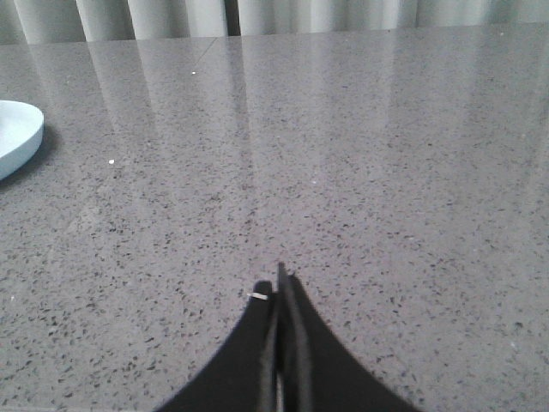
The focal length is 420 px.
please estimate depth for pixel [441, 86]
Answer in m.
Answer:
0.433 m.
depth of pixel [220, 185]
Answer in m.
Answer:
0.287 m.
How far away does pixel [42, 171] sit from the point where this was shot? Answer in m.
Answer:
0.320 m.
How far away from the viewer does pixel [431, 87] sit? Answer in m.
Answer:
0.429 m.
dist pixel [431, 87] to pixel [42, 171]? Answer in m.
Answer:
0.363 m.
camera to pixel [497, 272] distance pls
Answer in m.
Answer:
0.204 m.
